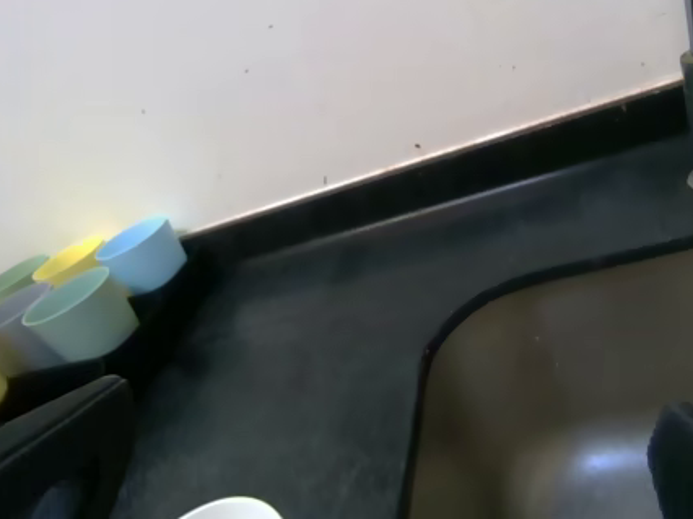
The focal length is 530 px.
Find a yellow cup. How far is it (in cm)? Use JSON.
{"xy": [72, 261], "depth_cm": 55.4}
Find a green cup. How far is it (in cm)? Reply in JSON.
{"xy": [82, 318], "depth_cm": 42.3}
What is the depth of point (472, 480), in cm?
32.7
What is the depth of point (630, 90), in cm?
44.2
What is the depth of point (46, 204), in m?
0.59
